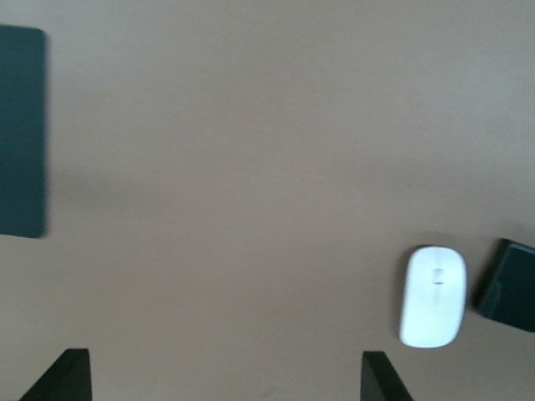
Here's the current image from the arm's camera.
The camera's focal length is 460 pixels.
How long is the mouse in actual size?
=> ~10.7 centimetres
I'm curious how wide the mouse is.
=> ~6.1 centimetres
